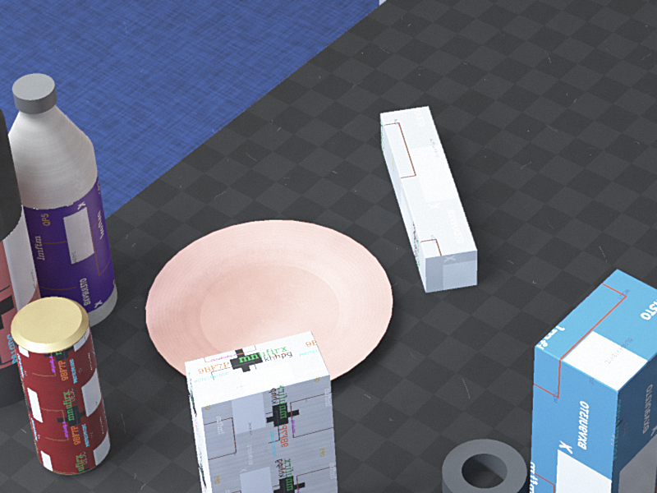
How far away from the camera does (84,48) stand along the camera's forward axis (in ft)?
9.40

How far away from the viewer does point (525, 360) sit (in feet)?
5.06

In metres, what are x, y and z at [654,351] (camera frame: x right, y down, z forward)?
(0.206, 0.066, 1.307)

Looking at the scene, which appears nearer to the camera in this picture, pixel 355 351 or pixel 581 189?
pixel 355 351

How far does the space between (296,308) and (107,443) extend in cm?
19.4

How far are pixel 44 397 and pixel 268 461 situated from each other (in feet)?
0.57

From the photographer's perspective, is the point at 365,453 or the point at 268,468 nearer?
the point at 268,468

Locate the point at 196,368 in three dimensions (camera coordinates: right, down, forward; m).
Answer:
(-0.084, 0.078, 1.323)

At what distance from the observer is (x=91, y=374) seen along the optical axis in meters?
1.43

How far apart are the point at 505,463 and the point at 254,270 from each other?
0.935ft

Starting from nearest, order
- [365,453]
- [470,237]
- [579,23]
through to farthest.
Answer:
[365,453] → [470,237] → [579,23]

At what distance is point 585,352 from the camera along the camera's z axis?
130.9cm

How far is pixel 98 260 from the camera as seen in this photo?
5.104ft

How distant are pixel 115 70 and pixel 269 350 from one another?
1549 mm

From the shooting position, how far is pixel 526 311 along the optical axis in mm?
1580

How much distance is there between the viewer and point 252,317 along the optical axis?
1582mm

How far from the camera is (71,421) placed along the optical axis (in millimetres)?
1438
